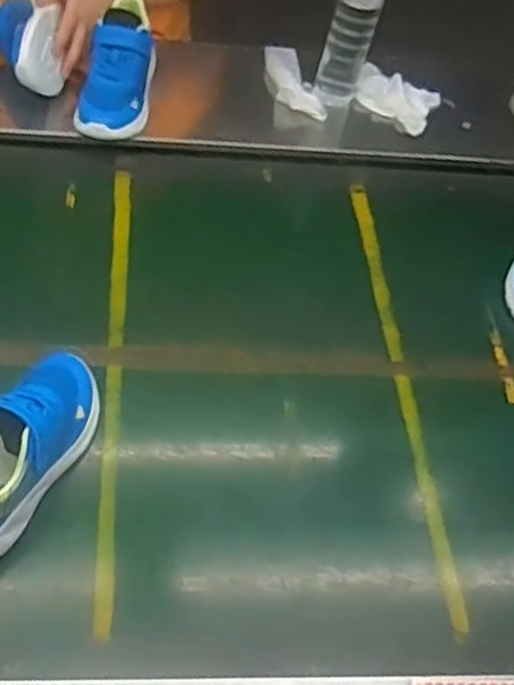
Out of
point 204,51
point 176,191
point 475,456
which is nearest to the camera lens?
point 475,456

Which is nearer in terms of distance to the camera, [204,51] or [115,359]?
[115,359]

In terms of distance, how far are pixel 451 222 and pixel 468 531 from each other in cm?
44.1

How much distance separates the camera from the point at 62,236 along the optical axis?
1010mm

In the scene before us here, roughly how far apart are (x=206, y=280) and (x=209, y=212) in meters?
0.099

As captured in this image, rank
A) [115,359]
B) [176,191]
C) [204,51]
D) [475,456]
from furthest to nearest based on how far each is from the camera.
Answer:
[204,51] > [176,191] > [475,456] > [115,359]

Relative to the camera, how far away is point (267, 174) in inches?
43.55

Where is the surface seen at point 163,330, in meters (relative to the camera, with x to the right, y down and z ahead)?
(-0.146, -0.017, 1.114)

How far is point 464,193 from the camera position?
1.150 m

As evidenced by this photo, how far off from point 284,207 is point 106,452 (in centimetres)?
51.8

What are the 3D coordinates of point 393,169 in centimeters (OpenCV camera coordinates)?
(19.2, -24.4, 111.8)

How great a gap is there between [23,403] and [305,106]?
677 millimetres

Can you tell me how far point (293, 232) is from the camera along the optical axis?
112.5 centimetres

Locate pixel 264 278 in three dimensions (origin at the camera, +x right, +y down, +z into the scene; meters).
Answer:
(0.008, -0.094, 1.133)

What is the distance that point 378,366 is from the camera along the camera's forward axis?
3.019 feet

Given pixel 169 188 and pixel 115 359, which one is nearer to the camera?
pixel 115 359

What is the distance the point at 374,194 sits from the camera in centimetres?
110.2

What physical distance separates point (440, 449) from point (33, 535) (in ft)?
1.817

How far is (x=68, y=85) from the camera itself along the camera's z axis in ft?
3.634

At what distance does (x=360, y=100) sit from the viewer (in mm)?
1194

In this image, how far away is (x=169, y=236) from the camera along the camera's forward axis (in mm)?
1096

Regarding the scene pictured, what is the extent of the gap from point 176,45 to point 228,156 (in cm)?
31.7
